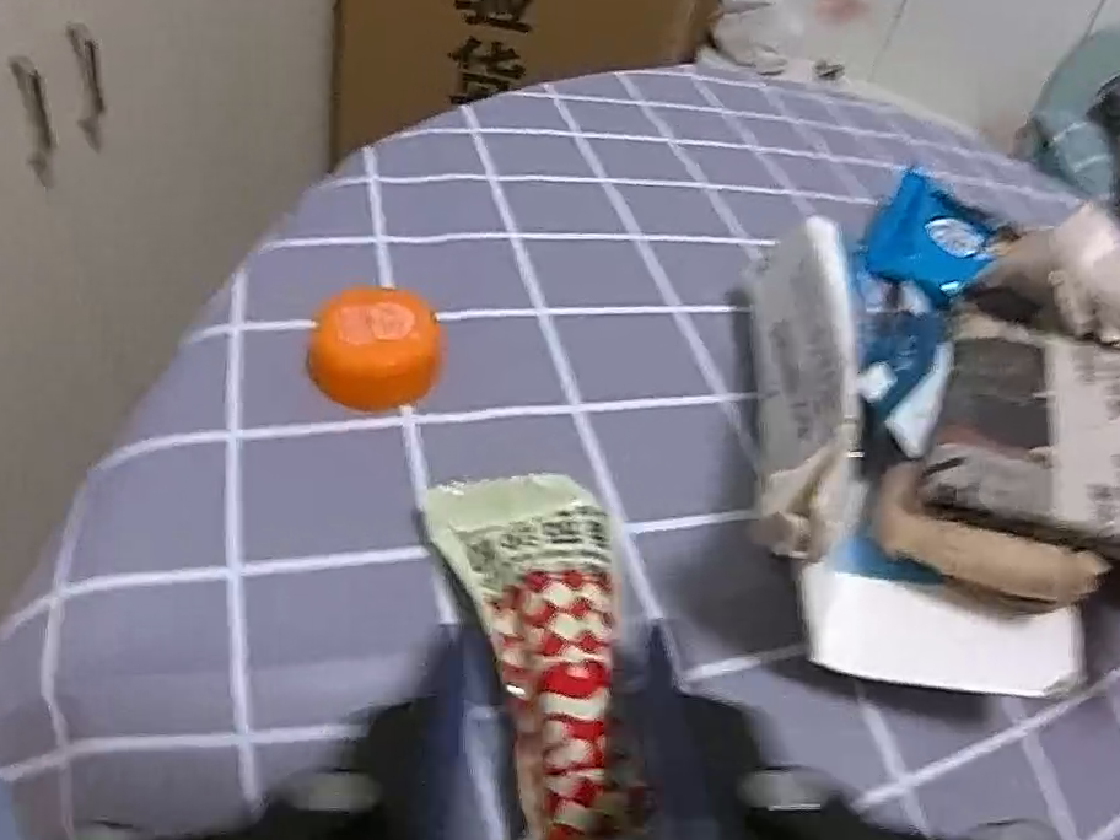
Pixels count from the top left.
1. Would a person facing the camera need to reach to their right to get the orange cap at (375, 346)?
yes
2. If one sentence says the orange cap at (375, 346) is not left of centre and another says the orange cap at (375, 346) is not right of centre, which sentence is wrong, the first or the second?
the first
